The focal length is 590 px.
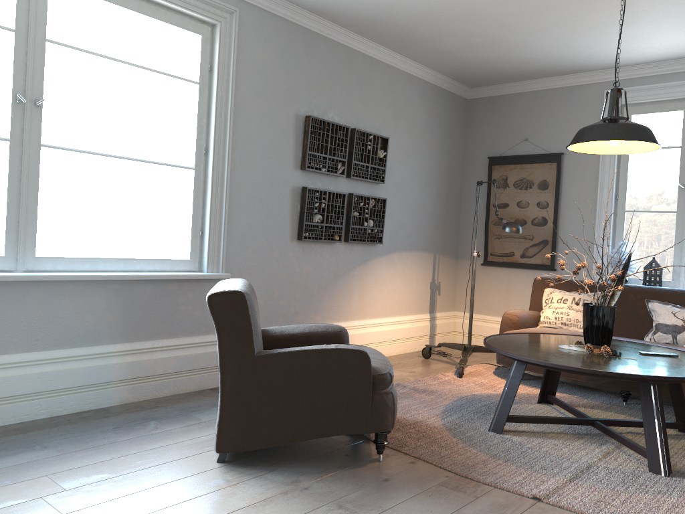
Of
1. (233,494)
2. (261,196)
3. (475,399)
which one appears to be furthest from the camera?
(261,196)

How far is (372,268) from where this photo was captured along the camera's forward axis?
531cm

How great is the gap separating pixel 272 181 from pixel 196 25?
1164mm

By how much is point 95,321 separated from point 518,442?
2456mm

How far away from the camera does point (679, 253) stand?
5.07 metres

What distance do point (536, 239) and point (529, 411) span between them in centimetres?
243

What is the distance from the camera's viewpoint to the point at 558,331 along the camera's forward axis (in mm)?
4563

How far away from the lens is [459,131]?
6309mm

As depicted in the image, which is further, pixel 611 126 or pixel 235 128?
pixel 235 128

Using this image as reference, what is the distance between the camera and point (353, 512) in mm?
2278

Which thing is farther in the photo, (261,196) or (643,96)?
(643,96)

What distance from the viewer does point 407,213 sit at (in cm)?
567

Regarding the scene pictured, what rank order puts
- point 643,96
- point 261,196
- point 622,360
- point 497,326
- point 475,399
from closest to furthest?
point 622,360 < point 475,399 < point 261,196 < point 643,96 < point 497,326

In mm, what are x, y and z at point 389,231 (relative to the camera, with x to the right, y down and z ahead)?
(436, -196, 5479)

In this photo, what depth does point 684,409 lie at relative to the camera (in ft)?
11.4

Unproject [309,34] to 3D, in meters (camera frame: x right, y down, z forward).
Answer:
(-0.25, -1.68, 4.56)

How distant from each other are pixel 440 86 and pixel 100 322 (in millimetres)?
4057

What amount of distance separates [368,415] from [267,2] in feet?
9.79

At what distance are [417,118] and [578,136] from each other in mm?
2508

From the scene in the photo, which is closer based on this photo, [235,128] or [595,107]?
[235,128]

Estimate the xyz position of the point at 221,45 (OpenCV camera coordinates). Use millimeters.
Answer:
(-806, -1375, 3936)

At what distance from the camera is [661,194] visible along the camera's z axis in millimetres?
5179

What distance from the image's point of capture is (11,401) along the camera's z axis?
305 cm
